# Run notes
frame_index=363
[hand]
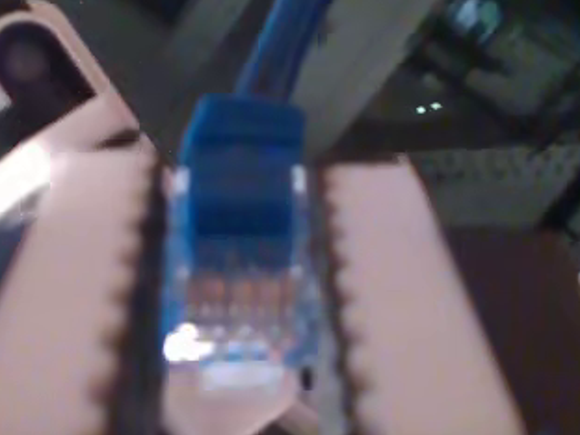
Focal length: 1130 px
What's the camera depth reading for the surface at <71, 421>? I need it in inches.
3.0
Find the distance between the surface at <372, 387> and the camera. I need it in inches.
3.3
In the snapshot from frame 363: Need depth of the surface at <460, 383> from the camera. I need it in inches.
3.3
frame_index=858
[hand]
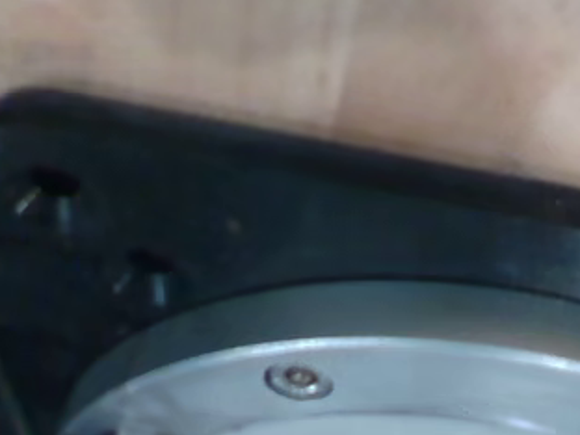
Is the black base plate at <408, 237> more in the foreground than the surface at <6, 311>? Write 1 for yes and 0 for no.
1
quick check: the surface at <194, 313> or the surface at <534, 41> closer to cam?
surface at <534, 41>
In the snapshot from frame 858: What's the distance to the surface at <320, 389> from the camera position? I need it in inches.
5.6
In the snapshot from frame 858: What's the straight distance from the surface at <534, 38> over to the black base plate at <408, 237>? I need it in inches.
1.1
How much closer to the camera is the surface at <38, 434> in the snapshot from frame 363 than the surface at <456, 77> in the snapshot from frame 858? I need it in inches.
1.3
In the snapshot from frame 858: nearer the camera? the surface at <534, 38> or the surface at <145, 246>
surface at <534, 38>
